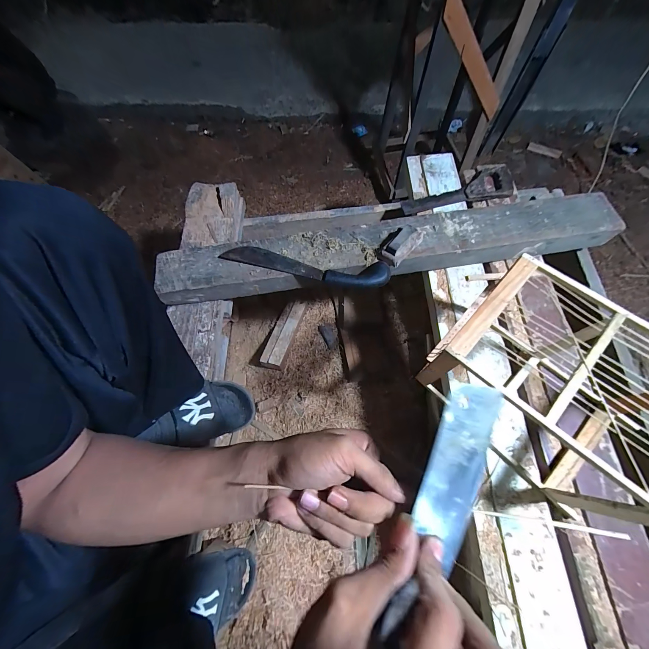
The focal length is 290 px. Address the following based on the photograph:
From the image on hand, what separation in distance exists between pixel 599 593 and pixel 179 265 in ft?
3.20

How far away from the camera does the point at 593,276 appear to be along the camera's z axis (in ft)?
2.52

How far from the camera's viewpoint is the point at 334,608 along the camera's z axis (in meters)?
0.17

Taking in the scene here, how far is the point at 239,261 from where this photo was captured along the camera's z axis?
633 mm

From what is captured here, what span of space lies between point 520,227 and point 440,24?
2.874 ft

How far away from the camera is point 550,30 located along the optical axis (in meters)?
1.30

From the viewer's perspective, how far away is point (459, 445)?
0.20 metres

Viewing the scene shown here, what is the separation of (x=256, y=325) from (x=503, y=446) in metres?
0.92

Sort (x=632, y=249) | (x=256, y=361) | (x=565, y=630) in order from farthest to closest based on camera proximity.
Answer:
1. (x=632, y=249)
2. (x=256, y=361)
3. (x=565, y=630)

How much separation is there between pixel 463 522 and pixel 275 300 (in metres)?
1.09

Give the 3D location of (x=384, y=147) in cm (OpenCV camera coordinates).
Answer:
(37.1, -109.0, 175.8)

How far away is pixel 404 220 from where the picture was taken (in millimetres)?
684

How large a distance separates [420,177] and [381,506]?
0.90 meters

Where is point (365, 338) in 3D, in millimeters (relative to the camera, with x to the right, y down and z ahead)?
(154, 53, 1074)

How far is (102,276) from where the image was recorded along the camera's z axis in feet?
0.85

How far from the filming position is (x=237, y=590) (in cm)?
50.4

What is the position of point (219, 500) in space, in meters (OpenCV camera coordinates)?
(-0.085, 0.144, 0.233)

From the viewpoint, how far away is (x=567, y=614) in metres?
0.46

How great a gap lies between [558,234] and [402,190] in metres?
0.93

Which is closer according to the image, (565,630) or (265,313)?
(565,630)

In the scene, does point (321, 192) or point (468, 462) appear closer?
point (468, 462)

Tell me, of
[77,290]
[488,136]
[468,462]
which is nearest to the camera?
[468,462]

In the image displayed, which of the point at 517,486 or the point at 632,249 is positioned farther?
the point at 632,249
